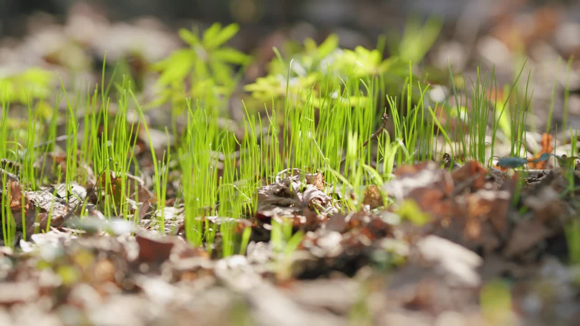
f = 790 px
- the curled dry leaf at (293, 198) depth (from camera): 413 mm
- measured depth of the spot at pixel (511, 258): 346 mm
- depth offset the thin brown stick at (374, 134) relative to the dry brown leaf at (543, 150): -70 mm
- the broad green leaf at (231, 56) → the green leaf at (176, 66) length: 40 mm
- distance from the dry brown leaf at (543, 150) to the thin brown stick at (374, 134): 133 mm
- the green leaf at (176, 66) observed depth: 549 mm
